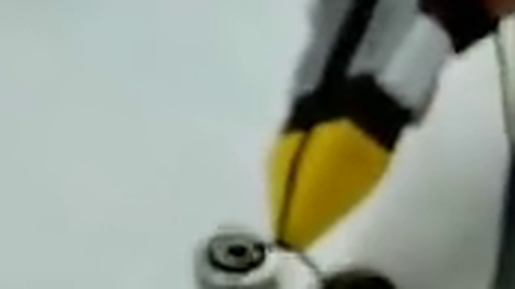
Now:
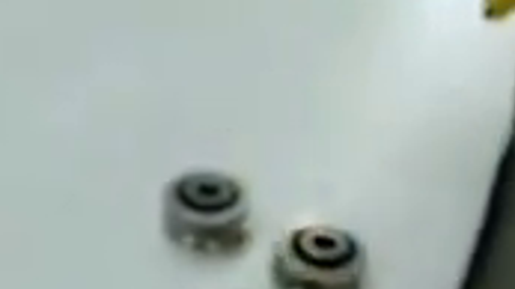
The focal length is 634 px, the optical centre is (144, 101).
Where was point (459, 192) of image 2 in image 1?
[475, 203]
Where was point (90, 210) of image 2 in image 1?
[122, 284]
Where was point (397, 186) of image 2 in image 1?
[414, 208]
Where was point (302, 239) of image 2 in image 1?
out of view
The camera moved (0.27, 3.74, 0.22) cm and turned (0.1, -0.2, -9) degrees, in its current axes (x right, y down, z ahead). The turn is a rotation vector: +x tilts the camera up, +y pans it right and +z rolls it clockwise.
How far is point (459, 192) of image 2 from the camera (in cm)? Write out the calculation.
Same point in image 1: (475, 203)
Lens distortion: too large to triangulate
Estimated depth ≈ 32.4 cm
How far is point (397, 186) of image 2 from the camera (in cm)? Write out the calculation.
Same point in image 1: (414, 208)
Lens distortion: too large to triangulate
Estimated depth ≈ 33.0 cm
